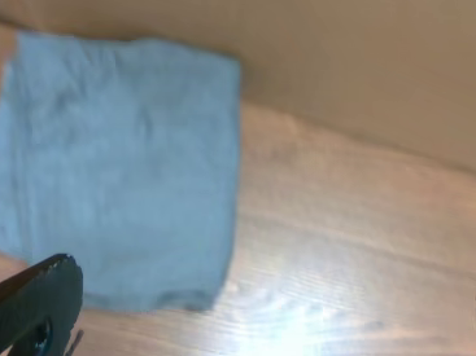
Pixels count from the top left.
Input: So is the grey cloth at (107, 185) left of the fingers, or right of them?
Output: I'm going with left.
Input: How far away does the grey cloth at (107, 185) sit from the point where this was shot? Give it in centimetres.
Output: I'd estimate 45.3 centimetres.
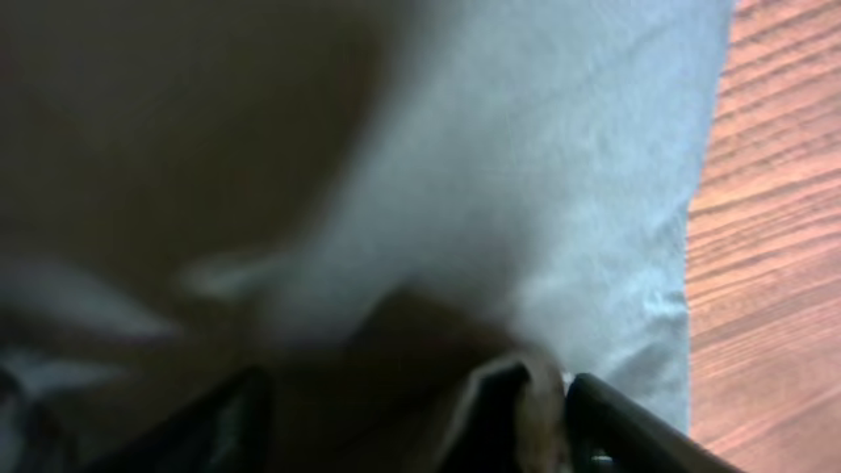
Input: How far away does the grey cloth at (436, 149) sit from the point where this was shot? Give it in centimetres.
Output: I'd estimate 11.0 centimetres.
